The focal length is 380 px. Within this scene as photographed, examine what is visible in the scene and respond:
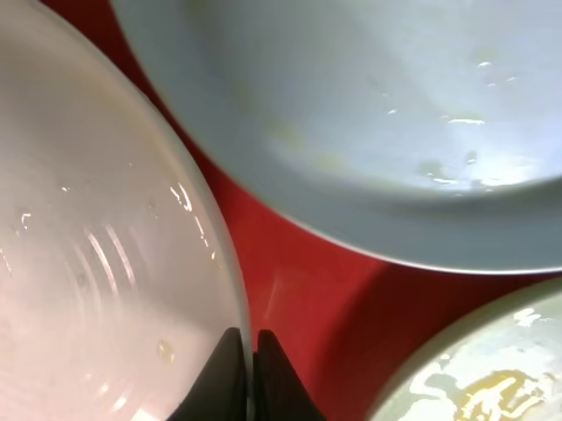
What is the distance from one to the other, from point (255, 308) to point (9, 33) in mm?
114

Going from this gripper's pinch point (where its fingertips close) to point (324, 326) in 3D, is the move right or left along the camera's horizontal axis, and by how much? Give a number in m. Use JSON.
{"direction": "right", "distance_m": 0.023}

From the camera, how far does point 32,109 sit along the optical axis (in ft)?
0.362

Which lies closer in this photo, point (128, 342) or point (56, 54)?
point (56, 54)

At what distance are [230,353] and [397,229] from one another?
0.202ft

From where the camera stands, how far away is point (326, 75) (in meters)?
0.111

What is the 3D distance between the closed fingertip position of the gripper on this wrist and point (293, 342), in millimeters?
43

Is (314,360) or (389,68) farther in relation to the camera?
(314,360)

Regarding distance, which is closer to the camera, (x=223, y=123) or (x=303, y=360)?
(x=223, y=123)

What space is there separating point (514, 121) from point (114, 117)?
114mm

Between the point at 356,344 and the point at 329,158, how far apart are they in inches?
2.54

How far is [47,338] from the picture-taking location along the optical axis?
5.08 inches

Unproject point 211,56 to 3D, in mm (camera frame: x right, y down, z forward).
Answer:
(-20, -43, 105)

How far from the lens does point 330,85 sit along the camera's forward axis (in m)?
0.112

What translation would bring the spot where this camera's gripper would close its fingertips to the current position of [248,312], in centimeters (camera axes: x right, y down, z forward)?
(-0.3, 0.0, 3.5)

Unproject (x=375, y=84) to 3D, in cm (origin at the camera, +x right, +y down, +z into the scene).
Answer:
(2.7, -3.6, 11.1)

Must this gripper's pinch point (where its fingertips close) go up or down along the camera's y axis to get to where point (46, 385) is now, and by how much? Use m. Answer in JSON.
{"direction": "down", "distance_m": 0.030}

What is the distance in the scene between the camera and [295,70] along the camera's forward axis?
0.111m

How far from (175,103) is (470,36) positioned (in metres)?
0.082

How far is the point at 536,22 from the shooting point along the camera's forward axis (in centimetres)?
10.4

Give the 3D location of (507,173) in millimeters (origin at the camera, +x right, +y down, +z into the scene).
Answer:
(65, -11, 114)

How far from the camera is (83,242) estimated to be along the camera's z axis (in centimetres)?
12.1

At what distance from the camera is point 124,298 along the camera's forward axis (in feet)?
0.405

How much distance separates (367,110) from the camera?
0.113 meters

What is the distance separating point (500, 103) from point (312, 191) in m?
0.057
